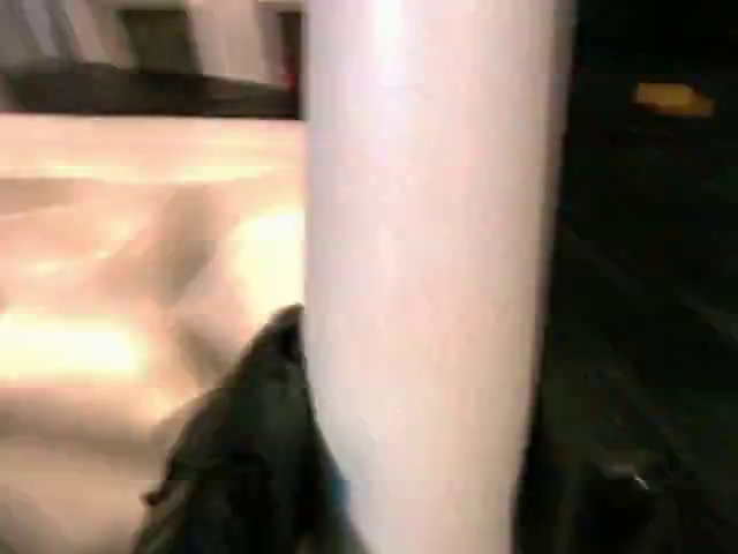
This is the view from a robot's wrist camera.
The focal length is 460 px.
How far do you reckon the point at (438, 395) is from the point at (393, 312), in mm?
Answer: Just about 15mm.
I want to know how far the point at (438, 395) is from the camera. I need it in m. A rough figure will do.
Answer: It's roughly 0.07m from the lens.
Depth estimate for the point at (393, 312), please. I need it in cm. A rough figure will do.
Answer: It's roughly 7cm from the lens.
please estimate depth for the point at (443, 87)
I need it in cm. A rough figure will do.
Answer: It's about 6cm away.
